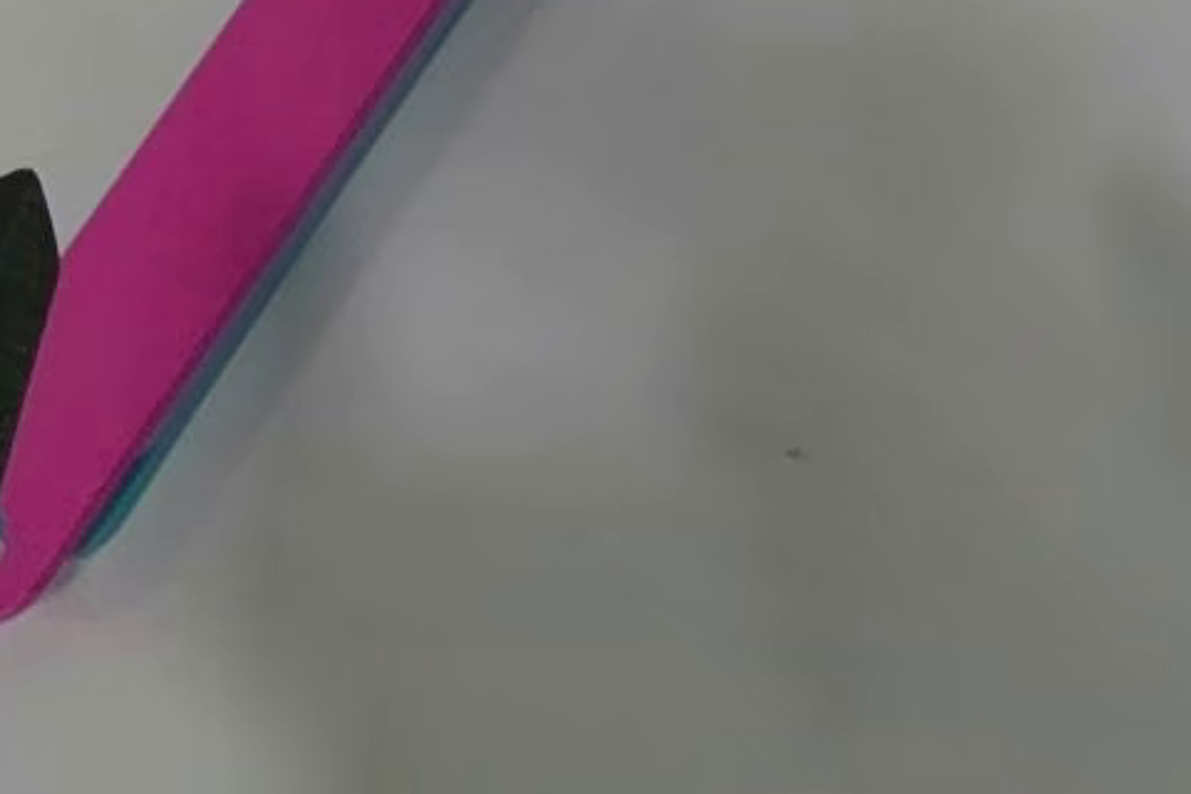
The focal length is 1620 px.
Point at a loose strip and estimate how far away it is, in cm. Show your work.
Pixel: (298, 117)
Endpoints: (172, 101), (331, 207)
Apparent size = √((331 - 172)² + (207 - 101)²) = 191 px
True size ≈ 2.2 cm
Depth = focal length · true size / apparent size = 1620 · 2.2 / 191 = 18.7 cm
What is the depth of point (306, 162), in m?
0.19
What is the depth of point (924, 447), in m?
0.19
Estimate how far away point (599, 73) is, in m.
0.20
